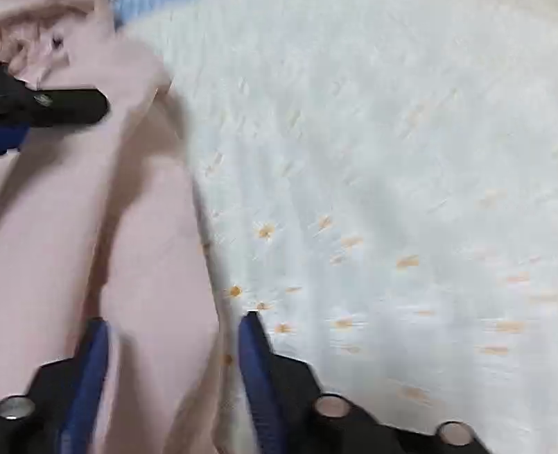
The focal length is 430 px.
Q: The spot at (315, 285) to the spot at (220, 220), how far?
A. 6.9 cm
B. 29.1 cm
C. 3.3 cm
D. 14.1 cm
A: A. 6.9 cm
Q: The spot at (339, 53) to the spot at (384, 278), how far?
A. 10.9 cm
B. 18.4 cm
A: B. 18.4 cm
Q: The spot at (102, 1) to the spot at (437, 244), how far?
A. 50.7 cm
B. 78.3 cm
C. 187.2 cm
D. 121.1 cm
A: A. 50.7 cm
Q: am i right that the spot at (102, 1) is further from camera than the spot at (384, 278)
A. Yes
B. No
A: A. Yes
Q: how far away is the spot at (315, 285) from the camera in this shot
A. 8.5 cm
B. 13.0 cm
C. 30.3 cm
D. 19.9 cm
A: D. 19.9 cm
Q: Measured from the camera, is the spot at (437, 244) farther than the spot at (339, 53)?
A. Yes
B. No
A: B. No
Q: Along the viewing direction, how far away is the spot at (479, 331)?
A. 59.9 cm
B. 31.4 cm
C. 16.4 cm
A: C. 16.4 cm
Q: how far away is the spot at (220, 220) from the camera in this shot
A. 12.1 cm
B. 23.5 cm
A: B. 23.5 cm
